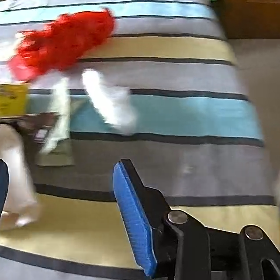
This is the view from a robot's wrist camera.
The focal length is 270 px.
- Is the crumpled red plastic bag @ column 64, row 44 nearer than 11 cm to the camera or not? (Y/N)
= N.
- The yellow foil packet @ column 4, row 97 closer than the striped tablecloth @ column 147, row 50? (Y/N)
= Y.
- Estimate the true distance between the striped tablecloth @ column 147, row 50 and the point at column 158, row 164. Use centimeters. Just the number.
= 14.5
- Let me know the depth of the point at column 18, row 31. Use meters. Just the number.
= 0.324
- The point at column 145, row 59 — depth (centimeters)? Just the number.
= 27.3
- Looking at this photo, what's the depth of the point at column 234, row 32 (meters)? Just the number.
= 1.198
